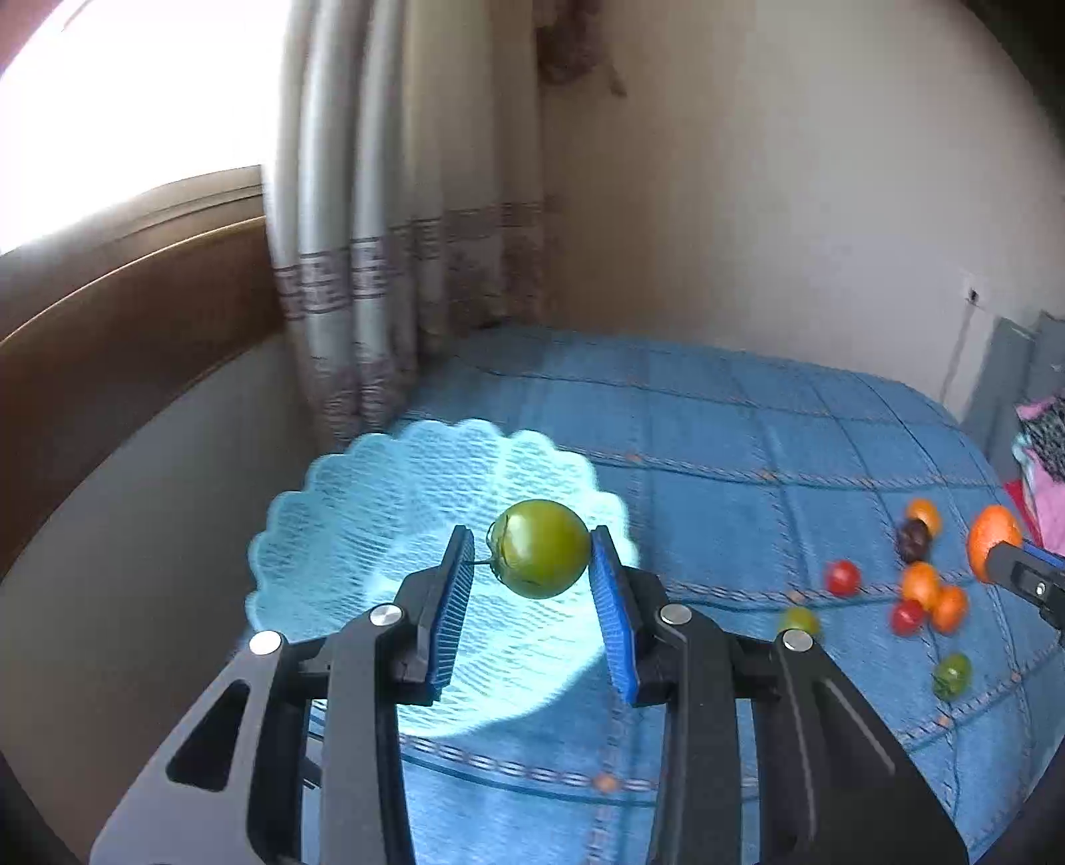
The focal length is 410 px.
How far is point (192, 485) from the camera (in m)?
0.250
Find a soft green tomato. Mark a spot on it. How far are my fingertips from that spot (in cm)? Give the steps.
Where the fingertips would meet: pixel (528, 543), depth ≈ 13.1 cm
Soft green tomato: pixel (538, 541), depth ≈ 11.1 cm
Forward = object depth − fingertip depth = 11.1 − 13.1 = -2.0 cm
Right of the fingertips ≈ 0.3 cm
Down from the fingertips ≈ -0.6 cm
Straight-line distance = √(forward² + right² + down²) = √((-2.0)² + 0.3² + (-0.6)²) = 2.1 cm
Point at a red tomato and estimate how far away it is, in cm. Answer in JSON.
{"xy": [841, 575], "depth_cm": 21.7}
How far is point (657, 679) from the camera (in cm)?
6.3
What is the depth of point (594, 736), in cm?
16.8
